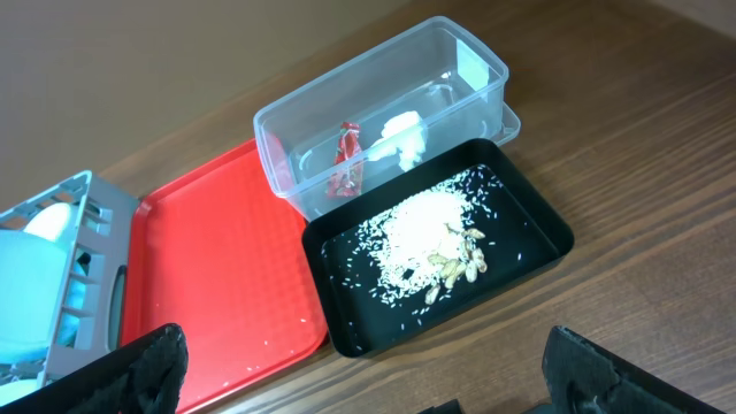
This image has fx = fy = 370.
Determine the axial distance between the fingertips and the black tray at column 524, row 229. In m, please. approximately 0.302 m
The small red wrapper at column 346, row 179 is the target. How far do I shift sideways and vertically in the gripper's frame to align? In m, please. 0.024 m to the left, then 0.089 m down
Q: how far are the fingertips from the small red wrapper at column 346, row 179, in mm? approximately 366 mm
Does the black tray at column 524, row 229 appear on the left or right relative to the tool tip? right
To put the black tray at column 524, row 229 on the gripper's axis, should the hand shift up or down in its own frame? down
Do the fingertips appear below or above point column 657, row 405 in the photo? above
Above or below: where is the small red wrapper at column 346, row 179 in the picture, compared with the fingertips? above
